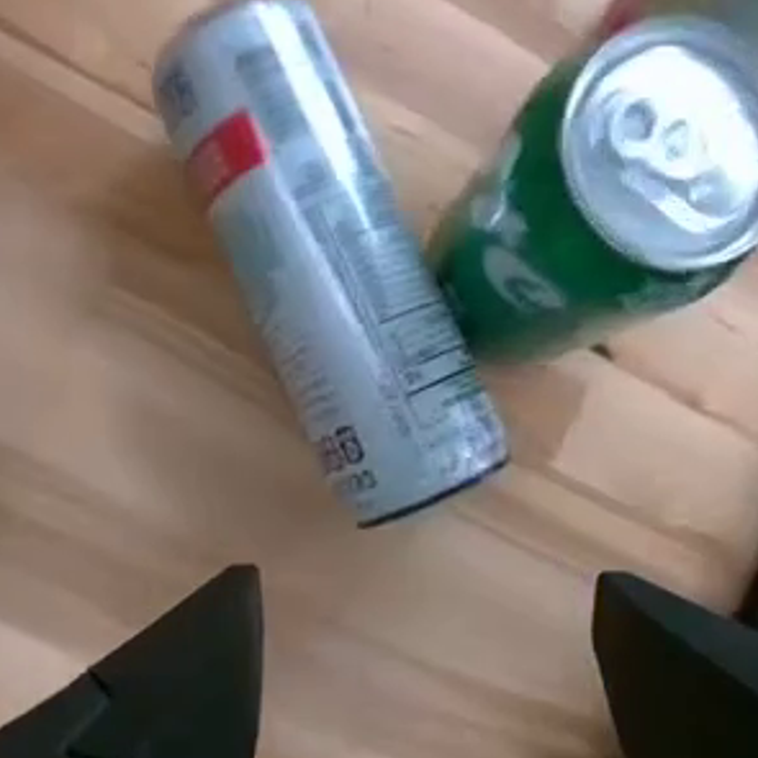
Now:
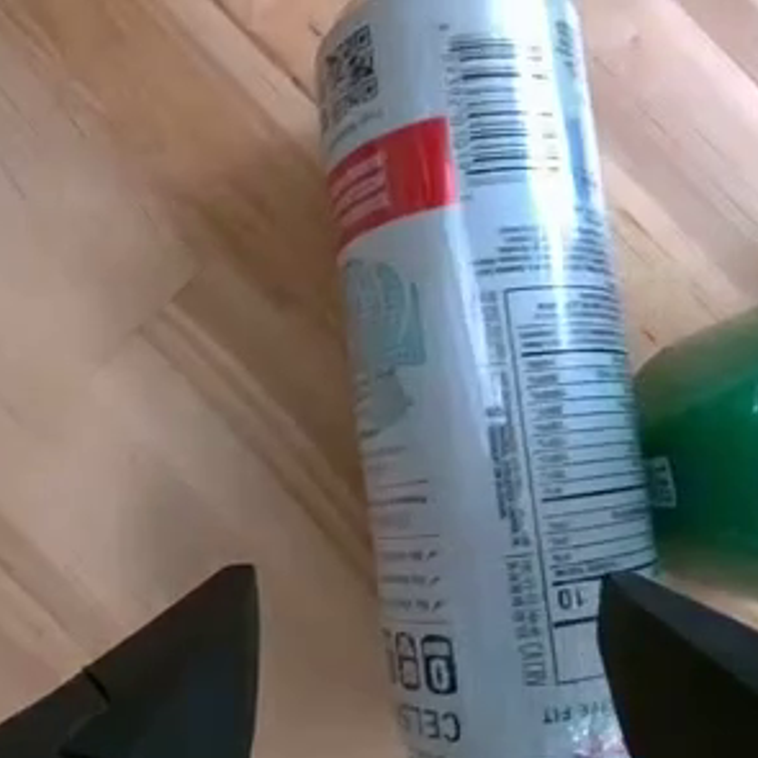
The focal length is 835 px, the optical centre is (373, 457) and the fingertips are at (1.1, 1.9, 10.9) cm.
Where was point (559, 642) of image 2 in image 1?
[415, 404]
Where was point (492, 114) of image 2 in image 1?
[275, 94]
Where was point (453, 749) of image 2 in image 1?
[374, 493]
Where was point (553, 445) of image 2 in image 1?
[375, 289]
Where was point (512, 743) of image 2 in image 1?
[406, 475]
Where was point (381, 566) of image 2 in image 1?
[297, 404]
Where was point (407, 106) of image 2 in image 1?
[219, 107]
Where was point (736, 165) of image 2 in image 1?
[462, 72]
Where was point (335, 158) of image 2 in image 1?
[185, 152]
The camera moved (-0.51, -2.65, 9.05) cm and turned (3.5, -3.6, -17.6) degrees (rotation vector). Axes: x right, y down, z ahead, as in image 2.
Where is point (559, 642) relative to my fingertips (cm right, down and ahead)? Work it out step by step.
In image 1: (415, 404)
Lens distortion: small
Without the rotation = (415, 404) rotated by (-3.5, 3.6, 17.6) degrees = (473, 477)
Disparity in y = 477 − 642 = -165 px
Pixels from centre = 477 − 457 = 20 px
Depth = (focal length × move down − pixels from centre × move ahead) ÷ disparity = (835 × (-2.65) − 20 × 9.05) ÷ (-165) = (-2212.75 − 181) ÷ (-165) = -2393.75 ÷ (-165) = 14.5 cm
Right of the camera = (x − centre x) × depth ÷ focal length = (559 − 373) × 14.5 ÷ 835 = 3.2 cm
Down from the camera = (y − centre y) × depth ÷ focal length = (642 − 457) × 14.5 ÷ 835 = 3.2 cm
From the fingertips = (right, down, depth) − fingertips = (3.2, 3.2, 14.5) − (1.1, 1.9, 10.9) = (2.1, 1.3, 3.6) cm
Is that point where the fingertips would close? no
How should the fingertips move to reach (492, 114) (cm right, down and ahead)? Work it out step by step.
In image 1: (275, 94)
Lens distortion: small
Without the rotation = (275, 94) rotated by (-3.5, 3.6, 17.6) degrees = (432, 149)
Disparity in x = 432 − 492 = -60 px
Pixels from centre = 432 − 373 = 59 px
Depth = (focal length × move right − pixels from centre × move ahead) ÷ disparity = (835 × (-0.51) − 59 × 9.05) ÷ (-60) = (-425.85 − 533.95) ÷ (-60) = -959.8 ÷ (-60) = 16.0 cm
Right of the camera = (x − centre x) × depth ÷ focal length = (492 − 373) × 16.0 ÷ 835 = 2.3 cm
Down from the camera = (y − centre y) × depth ÷ focal length = (114 − 457) × 16.0 ÷ 835 = -6.6 cm
From the fingertips = (right, down, depth) − fingertips = (2.3, -6.6, 16.0) − (1.1, 1.9, 10.9) = (1.2, -8.5, 5.1) cm
Is that point where the fingertips would close? no
